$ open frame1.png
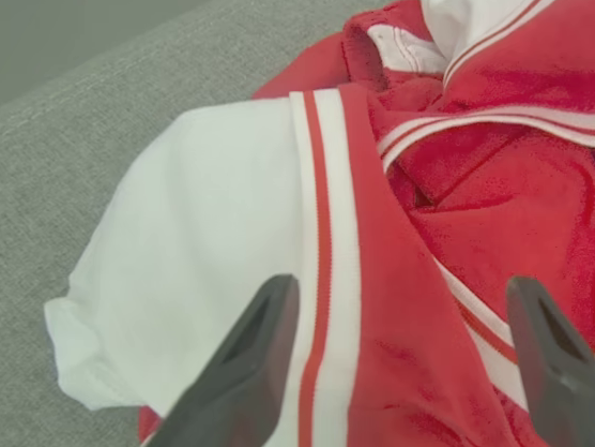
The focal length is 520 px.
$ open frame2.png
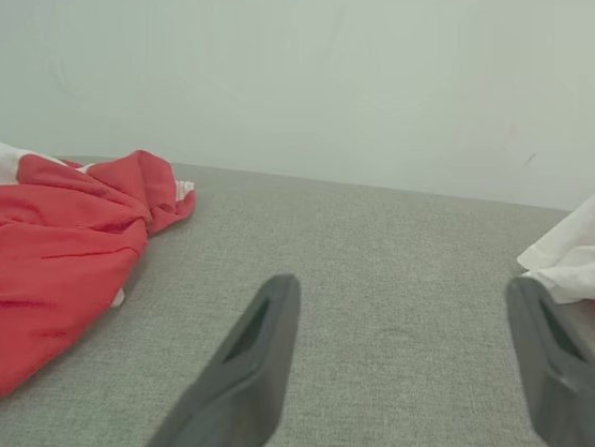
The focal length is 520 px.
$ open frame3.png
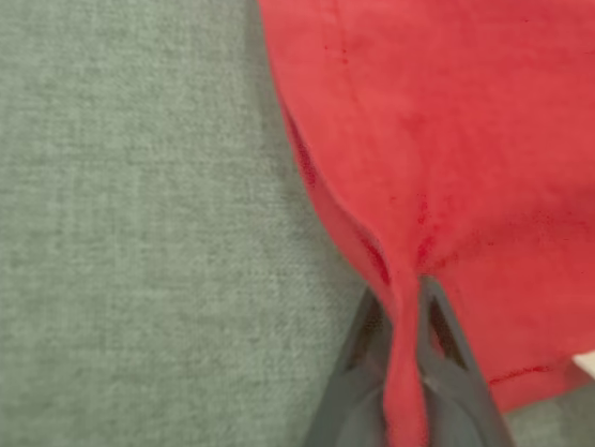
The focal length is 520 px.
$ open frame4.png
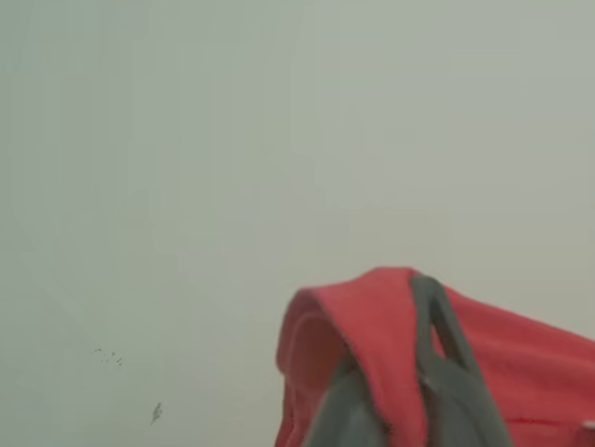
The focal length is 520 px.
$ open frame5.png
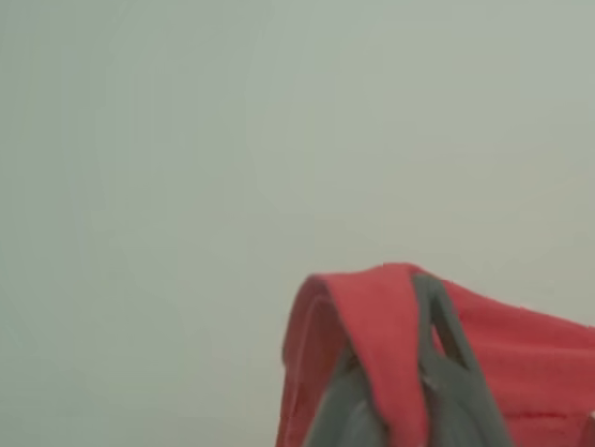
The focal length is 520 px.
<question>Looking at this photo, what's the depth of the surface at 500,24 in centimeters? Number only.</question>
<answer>34.6</answer>
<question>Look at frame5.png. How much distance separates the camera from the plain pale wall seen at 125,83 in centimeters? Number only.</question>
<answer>32.6</answer>
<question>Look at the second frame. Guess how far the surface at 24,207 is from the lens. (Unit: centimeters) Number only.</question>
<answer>36.2</answer>
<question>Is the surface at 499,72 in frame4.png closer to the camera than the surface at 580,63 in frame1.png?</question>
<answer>no</answer>
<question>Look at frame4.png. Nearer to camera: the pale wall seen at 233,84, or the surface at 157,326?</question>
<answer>surface at 157,326</answer>
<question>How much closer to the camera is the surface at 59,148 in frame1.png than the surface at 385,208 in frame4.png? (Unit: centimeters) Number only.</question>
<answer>13.8</answer>
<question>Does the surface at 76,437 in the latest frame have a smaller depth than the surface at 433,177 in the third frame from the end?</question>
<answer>no</answer>
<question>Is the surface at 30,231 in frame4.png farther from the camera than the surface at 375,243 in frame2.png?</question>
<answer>no</answer>
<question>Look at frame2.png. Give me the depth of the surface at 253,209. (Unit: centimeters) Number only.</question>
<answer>43.0</answer>
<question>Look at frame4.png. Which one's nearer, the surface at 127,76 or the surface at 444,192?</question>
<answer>surface at 444,192</answer>
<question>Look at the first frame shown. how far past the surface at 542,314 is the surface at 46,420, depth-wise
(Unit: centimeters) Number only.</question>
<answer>9.0</answer>
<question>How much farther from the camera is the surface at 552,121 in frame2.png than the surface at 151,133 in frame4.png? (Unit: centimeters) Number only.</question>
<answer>22.5</answer>
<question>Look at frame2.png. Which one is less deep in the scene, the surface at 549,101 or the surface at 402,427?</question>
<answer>surface at 402,427</answer>
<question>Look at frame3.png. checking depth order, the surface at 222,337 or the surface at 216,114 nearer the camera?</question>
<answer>surface at 222,337</answer>
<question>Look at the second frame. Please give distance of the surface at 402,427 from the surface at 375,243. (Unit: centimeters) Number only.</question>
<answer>16.8</answer>
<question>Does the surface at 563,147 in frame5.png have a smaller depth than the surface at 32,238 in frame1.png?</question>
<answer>no</answer>
